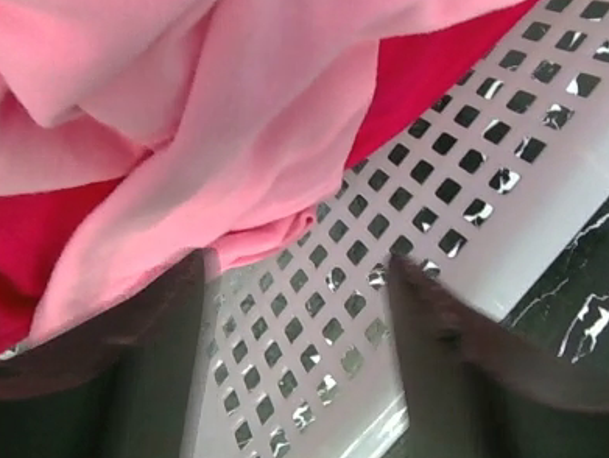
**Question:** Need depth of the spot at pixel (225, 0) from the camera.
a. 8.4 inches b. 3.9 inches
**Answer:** b. 3.9 inches

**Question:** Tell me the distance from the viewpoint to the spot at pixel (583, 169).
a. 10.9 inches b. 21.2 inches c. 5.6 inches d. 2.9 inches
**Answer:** c. 5.6 inches

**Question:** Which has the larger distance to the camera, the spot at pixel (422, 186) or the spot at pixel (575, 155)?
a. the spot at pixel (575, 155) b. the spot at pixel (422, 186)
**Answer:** b. the spot at pixel (422, 186)

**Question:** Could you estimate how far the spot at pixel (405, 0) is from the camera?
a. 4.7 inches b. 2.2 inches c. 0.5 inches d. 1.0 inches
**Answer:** a. 4.7 inches

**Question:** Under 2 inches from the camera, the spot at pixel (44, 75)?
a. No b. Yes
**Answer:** a. No

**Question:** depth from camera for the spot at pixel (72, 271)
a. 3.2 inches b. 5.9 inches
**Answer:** b. 5.9 inches

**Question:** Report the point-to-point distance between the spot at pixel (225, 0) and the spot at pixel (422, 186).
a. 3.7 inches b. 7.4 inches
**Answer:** a. 3.7 inches

